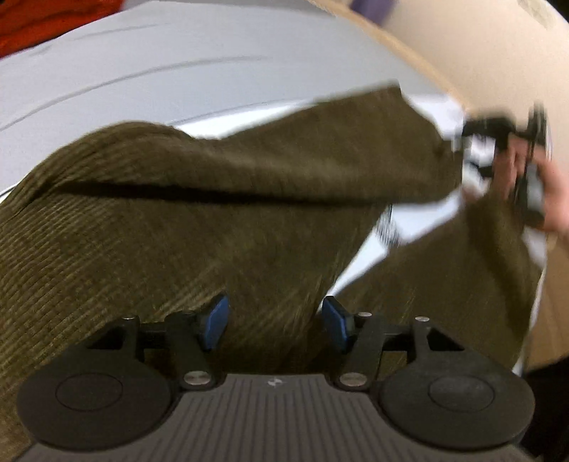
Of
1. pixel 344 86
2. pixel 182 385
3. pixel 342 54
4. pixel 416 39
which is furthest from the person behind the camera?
pixel 416 39

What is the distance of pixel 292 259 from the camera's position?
0.607ft

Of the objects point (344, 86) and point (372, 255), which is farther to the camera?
point (344, 86)

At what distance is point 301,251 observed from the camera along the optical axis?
19.2 cm

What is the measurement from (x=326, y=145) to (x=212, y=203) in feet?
0.478

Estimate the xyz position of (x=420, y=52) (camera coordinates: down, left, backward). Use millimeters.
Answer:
(-904, -688, -920)

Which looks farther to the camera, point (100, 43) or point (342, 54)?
point (342, 54)

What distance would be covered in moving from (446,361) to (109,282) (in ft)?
0.547

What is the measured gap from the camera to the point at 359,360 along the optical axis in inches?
2.73

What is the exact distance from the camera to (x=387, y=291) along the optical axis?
19.8 centimetres

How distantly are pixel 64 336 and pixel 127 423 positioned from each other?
0.404 ft

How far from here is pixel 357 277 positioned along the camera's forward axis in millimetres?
200

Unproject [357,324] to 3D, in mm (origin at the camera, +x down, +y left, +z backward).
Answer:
(35, -32, -101)

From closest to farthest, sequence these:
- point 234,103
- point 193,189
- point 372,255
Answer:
point 193,189 < point 372,255 < point 234,103

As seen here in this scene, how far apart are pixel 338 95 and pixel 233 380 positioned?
40.7cm

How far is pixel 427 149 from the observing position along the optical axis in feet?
1.156

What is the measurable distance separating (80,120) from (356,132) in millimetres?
318

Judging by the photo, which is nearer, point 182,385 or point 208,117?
point 182,385

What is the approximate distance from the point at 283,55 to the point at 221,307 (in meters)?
0.438

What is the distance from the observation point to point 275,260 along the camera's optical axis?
18.0cm

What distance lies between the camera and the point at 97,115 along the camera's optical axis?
209 mm

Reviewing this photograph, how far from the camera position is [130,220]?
155 mm

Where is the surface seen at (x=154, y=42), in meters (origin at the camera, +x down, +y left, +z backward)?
(-0.317, 0.202, -0.306)
